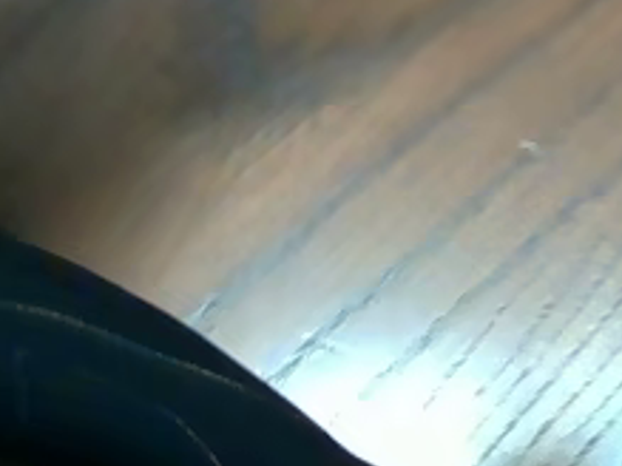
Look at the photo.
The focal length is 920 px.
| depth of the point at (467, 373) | 20.8 centimeters |
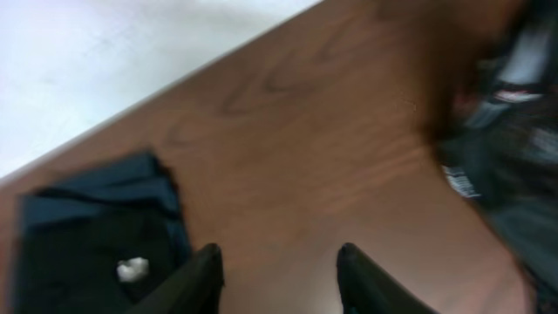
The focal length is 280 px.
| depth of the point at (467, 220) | 41.2 centimeters |
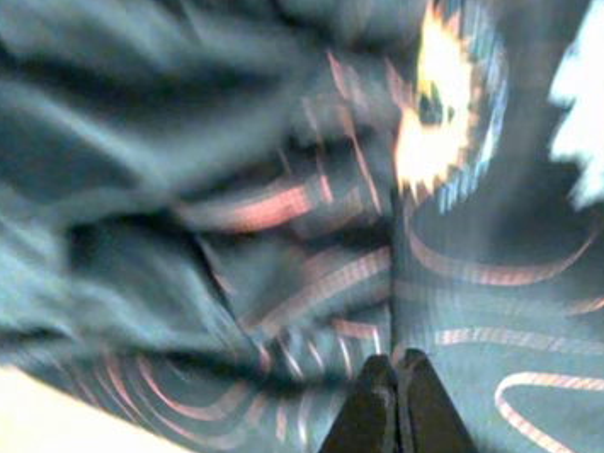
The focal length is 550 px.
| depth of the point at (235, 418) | 21.1 centimeters |
